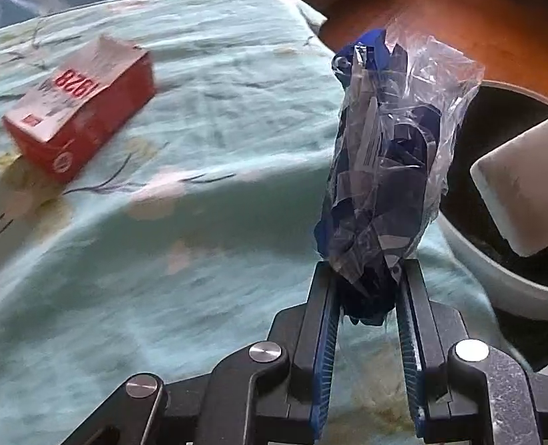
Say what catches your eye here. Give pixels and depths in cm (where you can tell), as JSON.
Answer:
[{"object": "bin", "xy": [534, 279]}, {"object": "mint floral bedspread", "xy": [147, 246], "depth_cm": 16.5}, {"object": "crumpled blue-and-clear plastic bag", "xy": [388, 159]}, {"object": "red carton", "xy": [83, 113], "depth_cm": 18.0}]

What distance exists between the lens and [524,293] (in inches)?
6.72

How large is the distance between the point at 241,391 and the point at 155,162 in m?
0.144

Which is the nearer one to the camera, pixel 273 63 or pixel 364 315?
pixel 364 315

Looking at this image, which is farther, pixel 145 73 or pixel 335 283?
pixel 145 73

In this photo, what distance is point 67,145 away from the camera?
0.584ft

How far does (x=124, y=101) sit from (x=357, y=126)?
5.76 inches

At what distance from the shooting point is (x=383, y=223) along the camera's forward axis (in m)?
0.103

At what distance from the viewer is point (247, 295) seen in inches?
6.15

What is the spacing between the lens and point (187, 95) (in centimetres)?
22.1

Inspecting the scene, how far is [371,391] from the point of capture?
0.134 metres

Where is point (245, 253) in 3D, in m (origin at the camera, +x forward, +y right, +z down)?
(0.166, -0.012, 0.012)

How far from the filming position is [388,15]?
1.166 metres

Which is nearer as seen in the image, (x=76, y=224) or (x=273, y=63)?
(x=76, y=224)

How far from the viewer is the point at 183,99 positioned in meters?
0.220

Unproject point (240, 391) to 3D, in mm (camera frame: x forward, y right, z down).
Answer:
(73, -7, 31)

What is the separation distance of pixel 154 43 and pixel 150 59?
2.13 inches

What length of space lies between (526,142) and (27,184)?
231 millimetres
